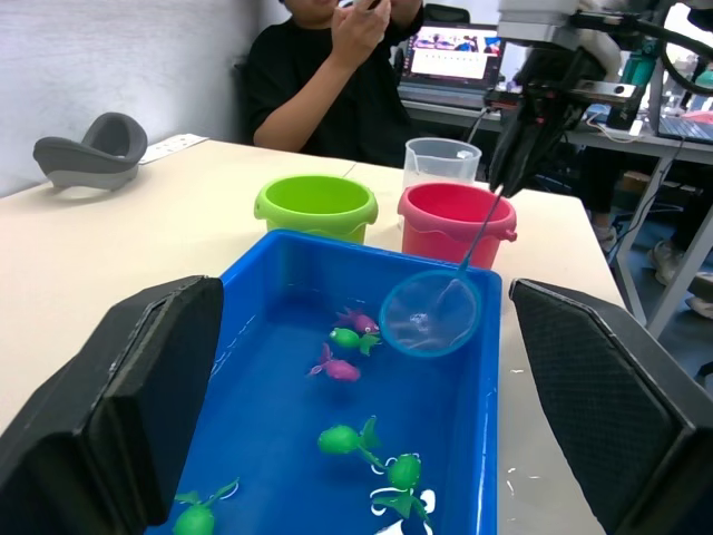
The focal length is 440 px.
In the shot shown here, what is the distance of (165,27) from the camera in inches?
30.66

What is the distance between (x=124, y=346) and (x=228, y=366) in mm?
269

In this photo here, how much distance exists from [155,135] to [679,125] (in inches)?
51.30

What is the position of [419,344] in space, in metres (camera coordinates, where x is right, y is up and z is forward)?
(0.045, -0.055, 0.306)

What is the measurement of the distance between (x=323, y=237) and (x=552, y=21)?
0.220 meters

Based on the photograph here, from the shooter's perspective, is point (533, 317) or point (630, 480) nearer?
point (630, 480)

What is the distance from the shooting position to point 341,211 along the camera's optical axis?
1.566 feet

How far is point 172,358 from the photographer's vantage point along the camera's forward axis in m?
0.067

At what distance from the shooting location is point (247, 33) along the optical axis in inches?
36.51

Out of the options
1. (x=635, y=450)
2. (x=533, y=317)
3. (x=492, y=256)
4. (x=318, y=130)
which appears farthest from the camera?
(x=318, y=130)

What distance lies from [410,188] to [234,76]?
654 millimetres

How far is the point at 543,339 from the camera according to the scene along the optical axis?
85 millimetres

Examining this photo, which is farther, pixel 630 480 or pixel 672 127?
pixel 672 127

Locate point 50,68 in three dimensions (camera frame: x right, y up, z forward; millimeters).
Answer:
(-435, 283, 622)

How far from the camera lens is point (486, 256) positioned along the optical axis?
391mm

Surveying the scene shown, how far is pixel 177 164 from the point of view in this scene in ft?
2.480

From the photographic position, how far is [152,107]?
78.5 cm

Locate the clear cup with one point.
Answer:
(442, 162)
